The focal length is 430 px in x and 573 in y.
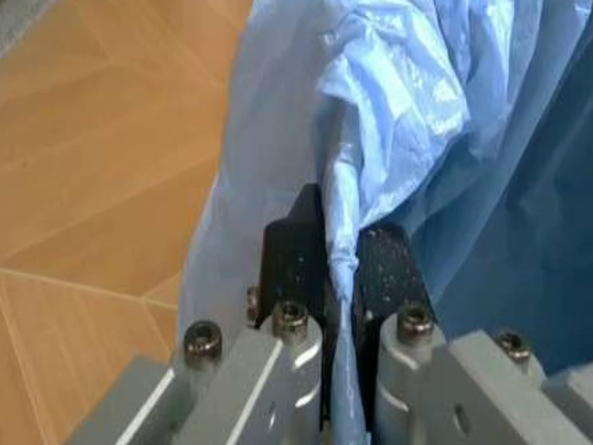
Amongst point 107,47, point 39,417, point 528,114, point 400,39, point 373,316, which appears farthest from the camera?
point 107,47

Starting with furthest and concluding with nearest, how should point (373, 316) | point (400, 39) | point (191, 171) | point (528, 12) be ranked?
point (191, 171) → point (528, 12) → point (400, 39) → point (373, 316)

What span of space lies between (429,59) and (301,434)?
83mm

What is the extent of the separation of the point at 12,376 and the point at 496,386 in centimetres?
55.5

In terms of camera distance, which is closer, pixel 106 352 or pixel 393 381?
pixel 393 381

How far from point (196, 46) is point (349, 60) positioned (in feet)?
2.886

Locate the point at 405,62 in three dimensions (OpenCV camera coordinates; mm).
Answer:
(31, -34, 121)

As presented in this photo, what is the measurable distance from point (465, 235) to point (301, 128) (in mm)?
120

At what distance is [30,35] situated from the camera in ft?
2.847

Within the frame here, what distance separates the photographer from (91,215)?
2.064ft

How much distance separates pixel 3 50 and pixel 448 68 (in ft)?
3.145

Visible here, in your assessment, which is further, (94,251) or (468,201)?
(94,251)

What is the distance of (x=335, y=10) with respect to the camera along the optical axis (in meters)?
0.119

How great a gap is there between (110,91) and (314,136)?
2.569 feet

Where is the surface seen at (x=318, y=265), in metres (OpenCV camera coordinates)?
(0.005, 0.008, 0.103)

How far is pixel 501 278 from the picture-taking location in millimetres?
244

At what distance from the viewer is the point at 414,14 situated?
12.0 cm

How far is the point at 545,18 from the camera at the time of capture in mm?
166

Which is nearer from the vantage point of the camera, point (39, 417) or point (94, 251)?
point (39, 417)

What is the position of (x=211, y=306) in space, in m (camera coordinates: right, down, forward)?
(-0.033, 0.025, 0.171)

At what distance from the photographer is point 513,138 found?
0.623ft

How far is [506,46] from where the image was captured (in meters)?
0.144

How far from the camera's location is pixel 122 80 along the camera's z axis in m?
0.821
